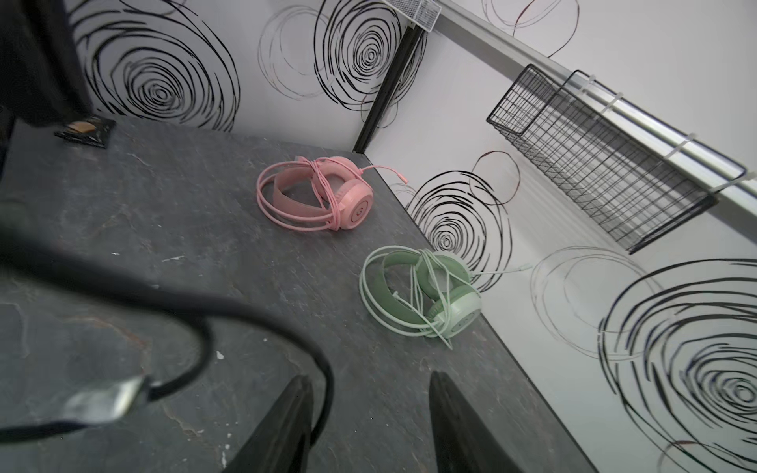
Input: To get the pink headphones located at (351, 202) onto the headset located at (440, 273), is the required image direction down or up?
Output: down
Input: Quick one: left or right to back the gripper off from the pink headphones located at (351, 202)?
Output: right
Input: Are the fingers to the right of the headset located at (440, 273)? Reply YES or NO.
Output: NO
